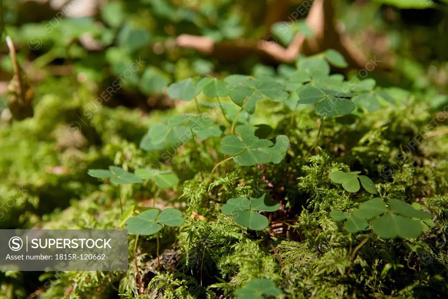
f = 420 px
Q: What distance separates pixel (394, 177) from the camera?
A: 10.1 inches.
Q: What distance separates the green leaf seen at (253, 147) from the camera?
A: 9.0 inches.
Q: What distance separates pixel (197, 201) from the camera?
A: 9.6 inches.
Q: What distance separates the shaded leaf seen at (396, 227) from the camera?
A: 7.3 inches.
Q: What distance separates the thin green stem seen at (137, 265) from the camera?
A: 9.2 inches.
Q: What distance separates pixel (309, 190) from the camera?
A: 9.4 inches.
